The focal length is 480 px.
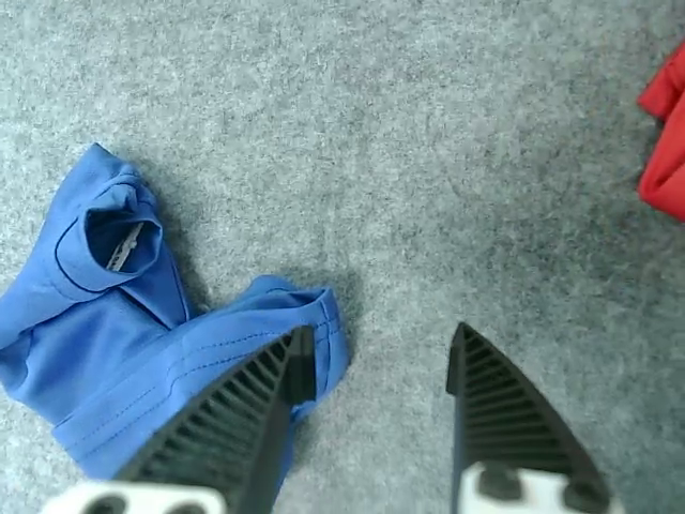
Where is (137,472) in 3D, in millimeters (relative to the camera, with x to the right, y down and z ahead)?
(-34, 36, 81)

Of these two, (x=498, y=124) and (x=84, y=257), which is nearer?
(x=84, y=257)

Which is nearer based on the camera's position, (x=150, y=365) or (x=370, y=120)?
(x=150, y=365)

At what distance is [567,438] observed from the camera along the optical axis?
0.288 ft

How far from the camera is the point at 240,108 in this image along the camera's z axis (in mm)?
258

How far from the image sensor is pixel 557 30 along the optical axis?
0.739ft

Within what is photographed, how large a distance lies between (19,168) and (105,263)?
0.11 meters

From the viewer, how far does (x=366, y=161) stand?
0.784 feet

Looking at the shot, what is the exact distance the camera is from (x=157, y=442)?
3.48 inches

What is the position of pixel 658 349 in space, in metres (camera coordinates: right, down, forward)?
(0.132, 0.038, 0.200)

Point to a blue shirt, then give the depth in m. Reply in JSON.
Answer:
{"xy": [118, 320], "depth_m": 0.221}

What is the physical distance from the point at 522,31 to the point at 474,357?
0.18 m

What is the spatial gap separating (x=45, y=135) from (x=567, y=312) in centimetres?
29.9

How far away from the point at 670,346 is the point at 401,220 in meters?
0.12

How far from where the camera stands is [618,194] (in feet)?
0.69

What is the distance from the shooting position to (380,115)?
240 mm

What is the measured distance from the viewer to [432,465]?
215mm

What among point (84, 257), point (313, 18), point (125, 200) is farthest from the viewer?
point (313, 18)
